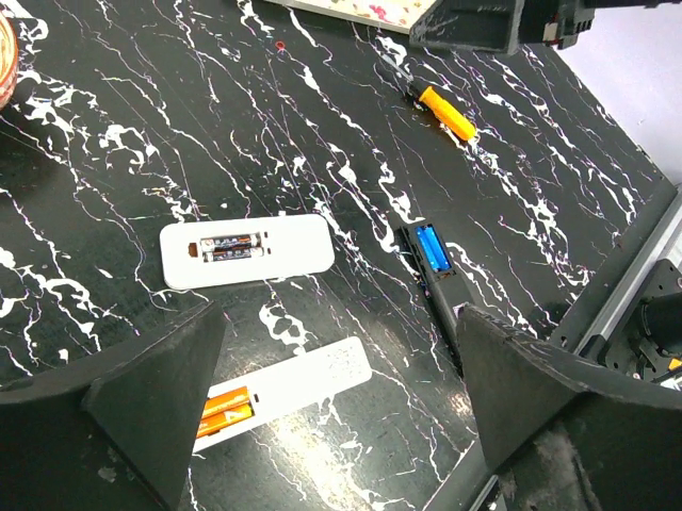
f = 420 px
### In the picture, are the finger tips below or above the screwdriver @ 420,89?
In the picture, the finger tips are below the screwdriver @ 420,89.

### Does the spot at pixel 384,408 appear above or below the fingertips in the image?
In the image, the spot at pixel 384,408 is below the fingertips.

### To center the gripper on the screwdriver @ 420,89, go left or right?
The side of the gripper that the screwdriver @ 420,89 is on is the right.

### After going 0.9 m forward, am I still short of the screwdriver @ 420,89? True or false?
False

